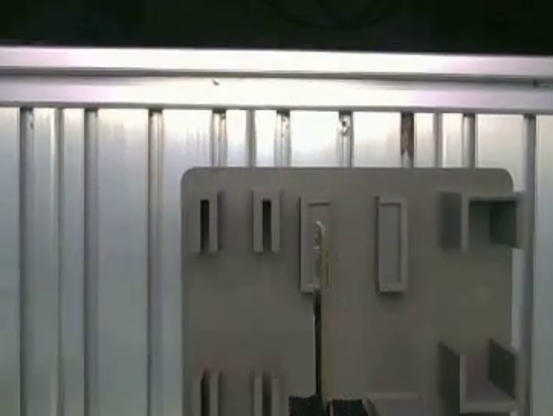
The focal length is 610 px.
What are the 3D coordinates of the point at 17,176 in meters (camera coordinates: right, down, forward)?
(-0.160, -0.019, 0.376)

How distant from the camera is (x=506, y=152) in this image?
1.260 ft

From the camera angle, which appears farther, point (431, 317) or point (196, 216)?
point (431, 317)

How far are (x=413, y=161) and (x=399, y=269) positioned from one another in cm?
7.0

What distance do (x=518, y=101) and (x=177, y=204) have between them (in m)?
0.227

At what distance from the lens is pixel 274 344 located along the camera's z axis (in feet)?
1.236

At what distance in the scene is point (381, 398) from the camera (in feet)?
1.236

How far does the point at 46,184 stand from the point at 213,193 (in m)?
0.109

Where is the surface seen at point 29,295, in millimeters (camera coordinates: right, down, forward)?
(-154, 55, 380)

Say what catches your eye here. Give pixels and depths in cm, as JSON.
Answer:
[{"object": "flat grey plastic fixture block", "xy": [251, 331], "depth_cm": 37.6}, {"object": "ribbed aluminium tabletop", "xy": [0, 277], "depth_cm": 37.9}]

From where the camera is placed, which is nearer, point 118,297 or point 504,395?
point 504,395

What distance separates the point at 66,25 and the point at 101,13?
0.073 meters

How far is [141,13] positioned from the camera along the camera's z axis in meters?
1.183

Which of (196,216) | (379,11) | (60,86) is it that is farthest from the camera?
(379,11)

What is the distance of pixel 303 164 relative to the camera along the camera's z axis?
1.244ft

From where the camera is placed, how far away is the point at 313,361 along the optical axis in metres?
0.373

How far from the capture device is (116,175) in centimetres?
37.9

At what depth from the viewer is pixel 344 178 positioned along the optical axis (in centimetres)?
37.4
